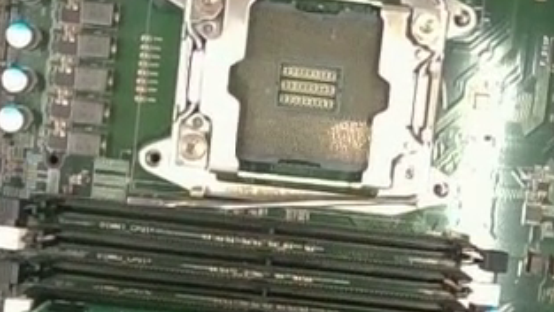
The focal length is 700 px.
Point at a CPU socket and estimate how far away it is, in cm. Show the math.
Pixel: (308, 78)
Edge pixels: (179, 72), (438, 93)
Apparent size = √((438 - 179)² + (93 - 72)²) = 260 px
Actual size ≈ 8.3 cm
Distance = focal length × actual size / apparent size = 700 × 8.3 / 260 = 22.3 cm
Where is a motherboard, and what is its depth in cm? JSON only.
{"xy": [246, 75], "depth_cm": 22.3}
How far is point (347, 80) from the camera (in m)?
0.224
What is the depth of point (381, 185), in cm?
22.4
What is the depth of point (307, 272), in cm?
22.7
